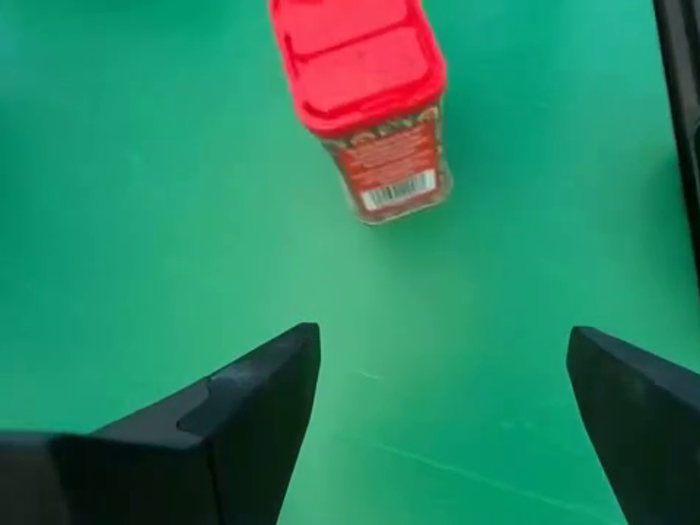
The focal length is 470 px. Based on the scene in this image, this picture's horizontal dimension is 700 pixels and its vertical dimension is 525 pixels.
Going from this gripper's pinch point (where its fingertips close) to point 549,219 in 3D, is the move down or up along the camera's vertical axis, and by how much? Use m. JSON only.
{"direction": "up", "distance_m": 0.039}

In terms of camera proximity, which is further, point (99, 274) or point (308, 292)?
point (99, 274)

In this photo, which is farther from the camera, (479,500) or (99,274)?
(99,274)

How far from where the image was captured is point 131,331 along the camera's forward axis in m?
0.23

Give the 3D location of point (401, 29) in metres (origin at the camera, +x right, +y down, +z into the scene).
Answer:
(0.016, -0.071, 0.144)

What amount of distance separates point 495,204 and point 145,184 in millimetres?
175

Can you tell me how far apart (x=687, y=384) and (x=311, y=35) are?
13.7 centimetres

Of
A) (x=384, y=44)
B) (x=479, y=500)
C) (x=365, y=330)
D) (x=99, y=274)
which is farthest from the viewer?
(x=99, y=274)

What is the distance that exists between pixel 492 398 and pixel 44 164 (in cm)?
25.9

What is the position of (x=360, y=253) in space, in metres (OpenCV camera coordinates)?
(0.005, -0.004, 0.214)

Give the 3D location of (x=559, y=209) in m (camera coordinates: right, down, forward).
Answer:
(0.093, -0.024, 0.201)

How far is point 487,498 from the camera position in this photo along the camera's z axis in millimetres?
174

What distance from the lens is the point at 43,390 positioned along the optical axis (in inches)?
8.94

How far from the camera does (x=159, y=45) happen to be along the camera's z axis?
0.908 feet

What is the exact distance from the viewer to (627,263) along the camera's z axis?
7.41 inches

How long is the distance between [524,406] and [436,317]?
0.163ft

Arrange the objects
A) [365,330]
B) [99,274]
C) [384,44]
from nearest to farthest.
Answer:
1. [384,44]
2. [365,330]
3. [99,274]

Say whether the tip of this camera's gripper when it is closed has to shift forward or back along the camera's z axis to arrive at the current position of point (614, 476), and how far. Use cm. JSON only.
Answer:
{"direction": "back", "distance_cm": 2.7}

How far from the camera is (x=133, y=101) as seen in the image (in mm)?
268

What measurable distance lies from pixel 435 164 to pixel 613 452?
12.2 centimetres

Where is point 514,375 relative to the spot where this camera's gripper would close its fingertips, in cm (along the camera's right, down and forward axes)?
(4.7, 2.5, 7.7)

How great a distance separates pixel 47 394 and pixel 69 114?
152 millimetres

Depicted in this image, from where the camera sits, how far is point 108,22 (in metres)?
0.29

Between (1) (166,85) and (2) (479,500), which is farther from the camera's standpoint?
(1) (166,85)

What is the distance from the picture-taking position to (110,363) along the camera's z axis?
0.22 metres

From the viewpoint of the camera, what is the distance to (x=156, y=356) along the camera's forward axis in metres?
0.22

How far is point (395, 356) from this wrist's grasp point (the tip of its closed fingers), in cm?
9.1
